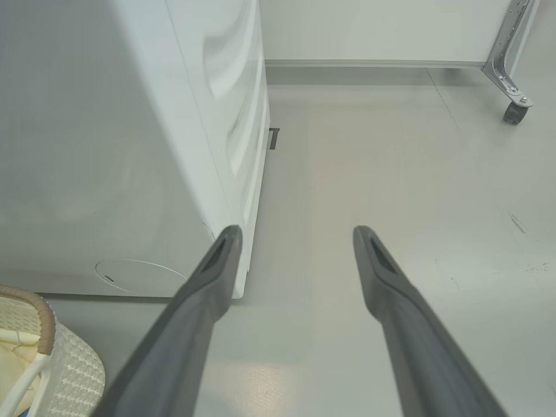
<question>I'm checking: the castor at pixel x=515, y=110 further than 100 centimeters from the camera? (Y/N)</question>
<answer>N</answer>
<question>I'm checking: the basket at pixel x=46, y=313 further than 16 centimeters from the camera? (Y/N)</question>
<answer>Y</answer>
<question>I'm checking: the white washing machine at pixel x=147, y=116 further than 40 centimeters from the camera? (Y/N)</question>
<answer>N</answer>
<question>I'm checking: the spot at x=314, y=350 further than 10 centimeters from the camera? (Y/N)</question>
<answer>Y</answer>
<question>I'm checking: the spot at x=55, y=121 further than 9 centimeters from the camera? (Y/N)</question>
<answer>Y</answer>
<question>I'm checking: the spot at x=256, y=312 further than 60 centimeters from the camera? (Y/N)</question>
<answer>N</answer>
